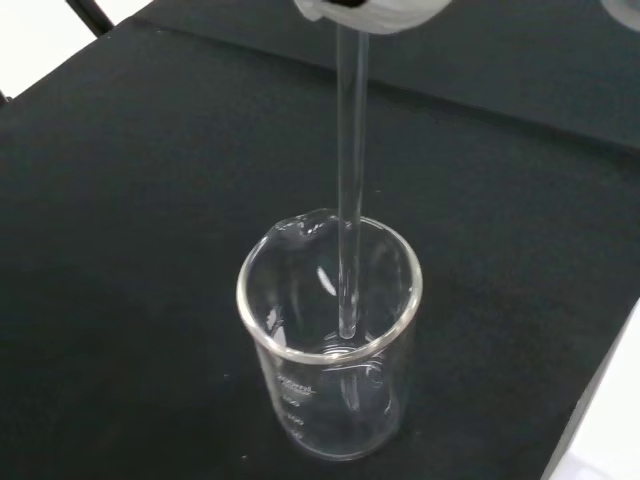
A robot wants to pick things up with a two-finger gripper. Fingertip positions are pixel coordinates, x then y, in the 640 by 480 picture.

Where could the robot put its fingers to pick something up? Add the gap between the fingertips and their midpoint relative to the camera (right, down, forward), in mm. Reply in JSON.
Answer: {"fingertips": [[223, 331], [444, 307]], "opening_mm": 89, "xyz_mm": [4, 32, 245]}

